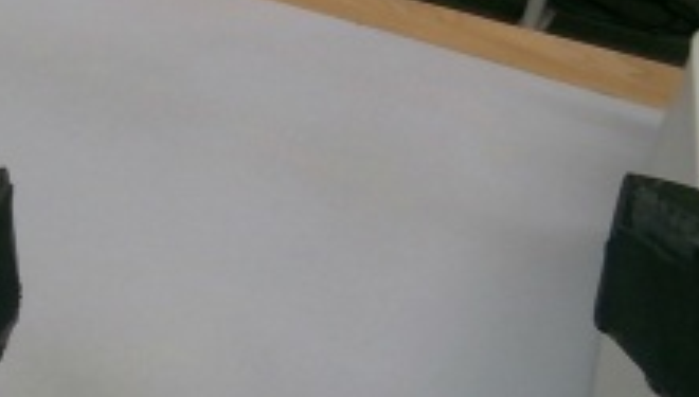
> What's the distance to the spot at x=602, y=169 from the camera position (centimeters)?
around 35.9 cm
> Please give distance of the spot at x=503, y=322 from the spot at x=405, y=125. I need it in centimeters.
around 12.8 cm
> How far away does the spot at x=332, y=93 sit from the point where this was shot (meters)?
around 0.383 m
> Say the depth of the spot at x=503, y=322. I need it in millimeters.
around 277 mm
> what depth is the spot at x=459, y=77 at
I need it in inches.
around 16.2 in
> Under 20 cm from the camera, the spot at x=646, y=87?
no
